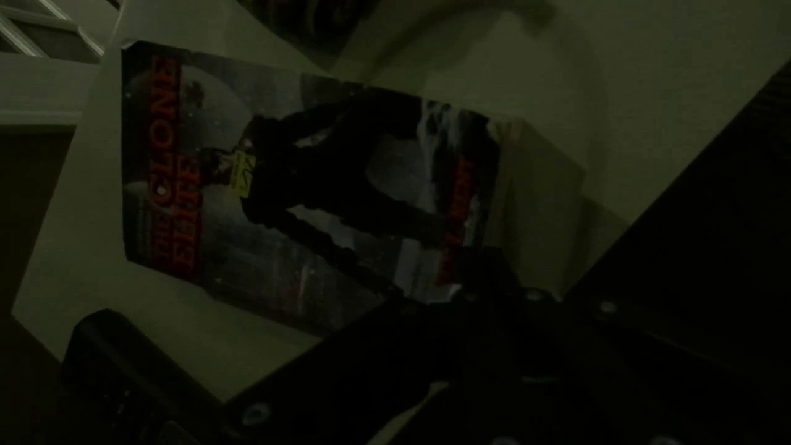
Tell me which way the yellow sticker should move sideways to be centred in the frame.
right

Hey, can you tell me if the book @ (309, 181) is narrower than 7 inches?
Yep

